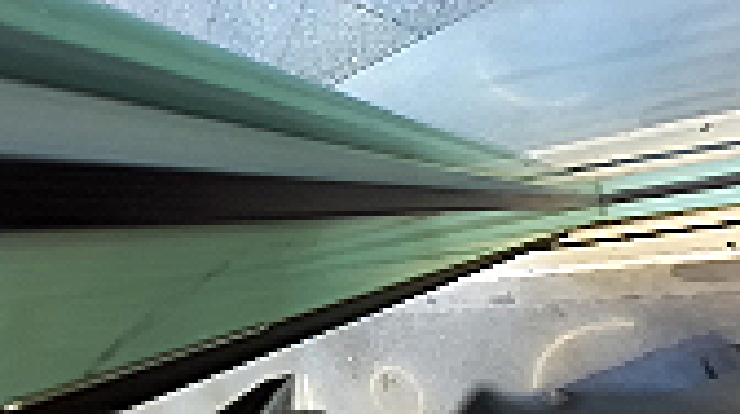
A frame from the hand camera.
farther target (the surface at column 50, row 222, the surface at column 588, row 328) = the surface at column 588, row 328
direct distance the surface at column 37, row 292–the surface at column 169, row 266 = 0.033 meters
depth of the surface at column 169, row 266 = 0.125 meters
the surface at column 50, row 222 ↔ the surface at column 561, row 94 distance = 0.995 meters
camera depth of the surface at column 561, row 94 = 0.904 meters
